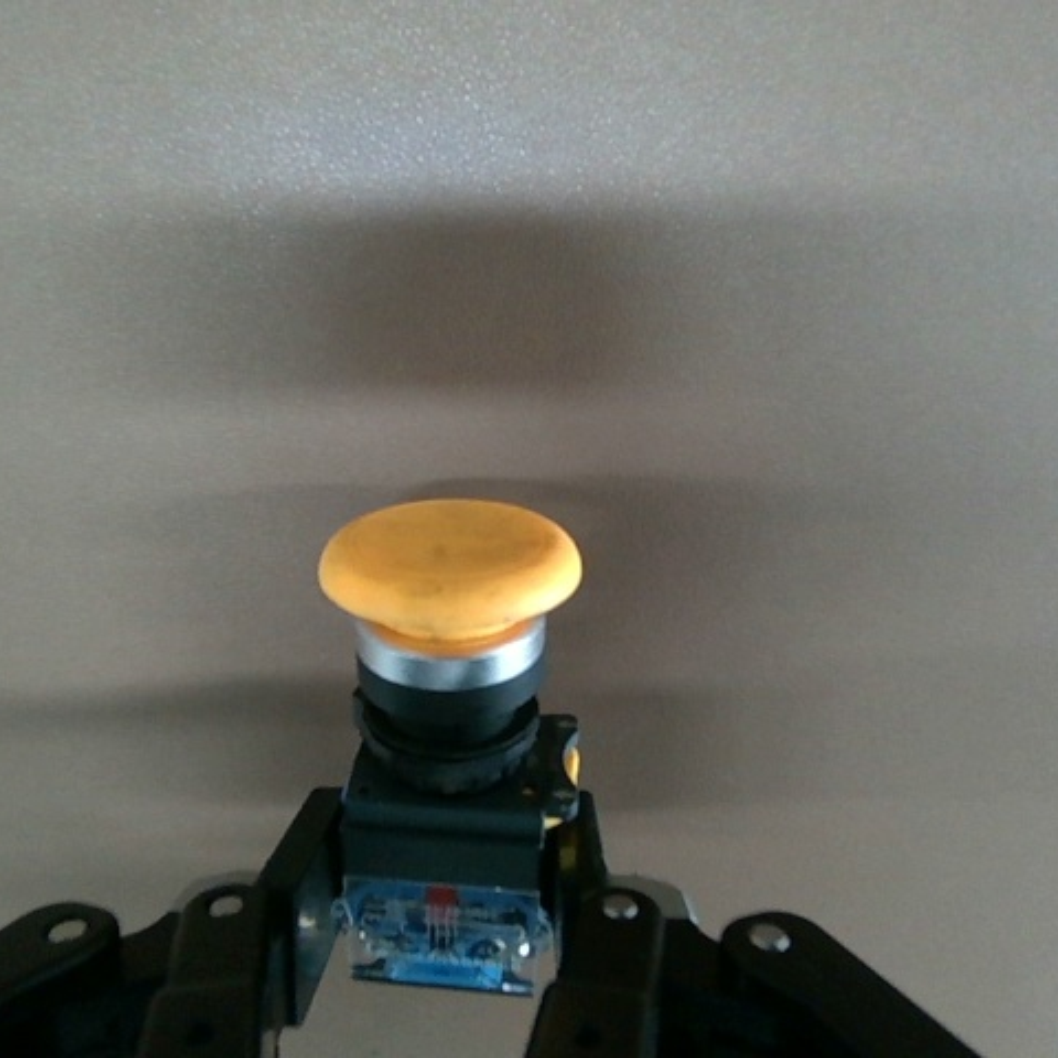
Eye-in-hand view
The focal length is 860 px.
**Question:** Can you estimate how wide the orange-yellow cap at (448,574) actually is (centimetres)?
**Answer:** 3.9 centimetres.

**Question:** How far into the scene is the orange-yellow cap at (448,574), counting from the camera (centimetres)?
**Answer:** 12.4 centimetres.

